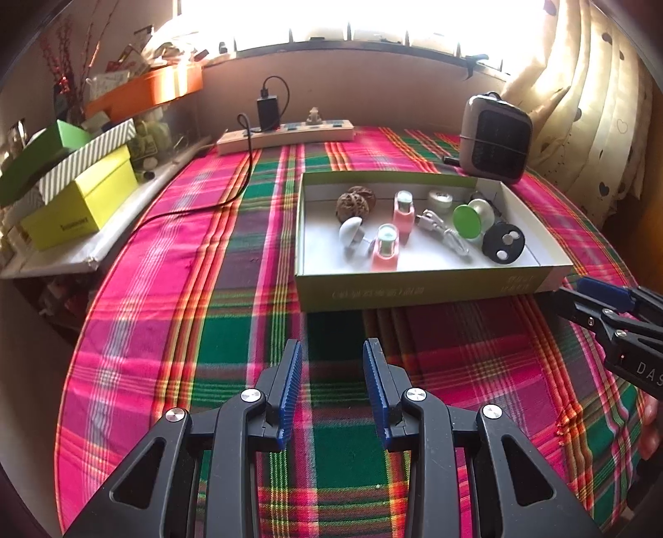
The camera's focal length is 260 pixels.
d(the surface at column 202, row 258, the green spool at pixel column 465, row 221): 0.244 m.
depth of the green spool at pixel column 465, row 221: 0.209 m.
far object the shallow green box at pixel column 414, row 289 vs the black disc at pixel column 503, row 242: The black disc.
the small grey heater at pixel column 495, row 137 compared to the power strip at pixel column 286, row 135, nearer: The small grey heater.
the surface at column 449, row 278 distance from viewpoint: 0.150 m.
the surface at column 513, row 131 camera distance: 0.250 m.
